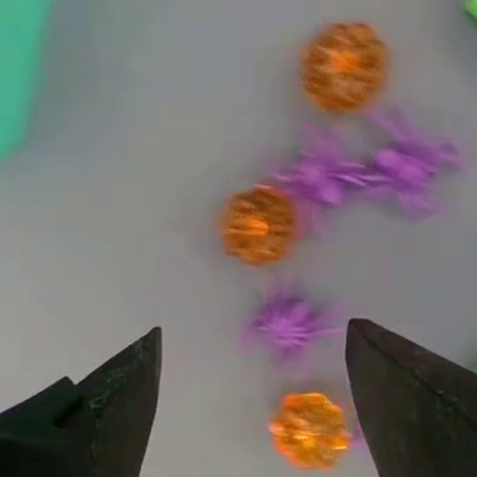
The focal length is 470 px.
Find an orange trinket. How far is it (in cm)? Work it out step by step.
Position in the image: (311, 435)
Edge pixels: (281, 406), (339, 455)
Apparent span = √((339 - 281)² + (455 - 406)²) = 76 px
Actual span ≈ 2.4 cm
Depth = focal length × actual span / apparent span = 470 × 2.4 / 76 = 14.8 cm
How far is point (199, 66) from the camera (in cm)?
14.4
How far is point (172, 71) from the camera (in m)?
0.146
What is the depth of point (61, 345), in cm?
17.1
